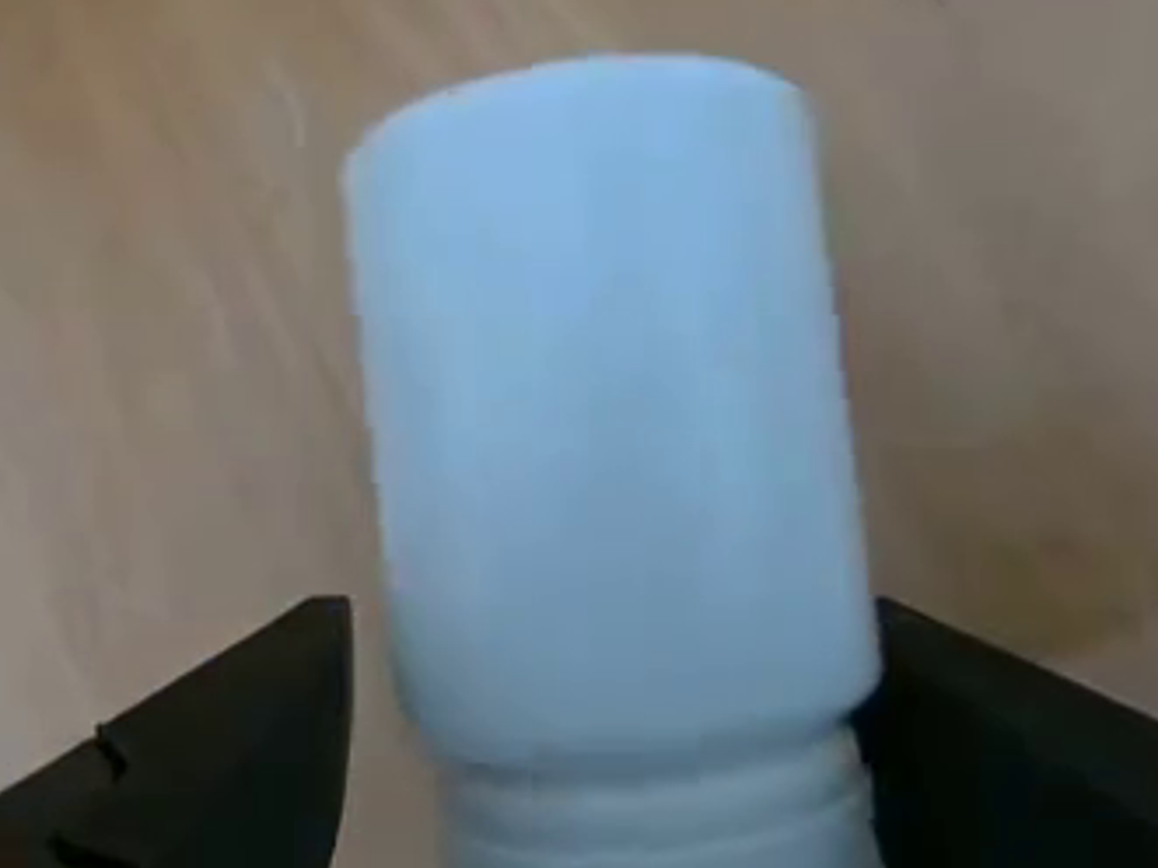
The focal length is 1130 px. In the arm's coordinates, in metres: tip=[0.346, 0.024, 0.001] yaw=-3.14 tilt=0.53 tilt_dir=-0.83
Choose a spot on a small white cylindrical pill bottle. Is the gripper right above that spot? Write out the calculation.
Small white cylindrical pill bottle: pixel (617, 512)
Spot straight below the gripper: (592, 643)
Gap right in the picture ~ 0.010 m
Gap up in the picture ~ 0.014 m
Picture right, in the arm's axes = (cos(yaw), sin(yaw)) = (cos(-3.14), sin(-3.14)) = (-1.000, -0.002)
Picture up, in the arm's axes = (-sin(yaw), cos(yaw)) = (0.002, -1.000)
Move = gap right * picture right + gap up * picture up = 0.010 * (-1.000, -0.002) + 0.014 * (0.002, -1.000) = (-0.010, -0.014) m
Target = tip + move = (0.346, 0.024) + (-0.010, -0.014) = (0.336, 0.010) m
Length of the move = sqrt((-0.010)**2 + (-0.014)**2) = 0.017 m
Lined up (within 0.02 m)? 0.017 < 0.02, so yes
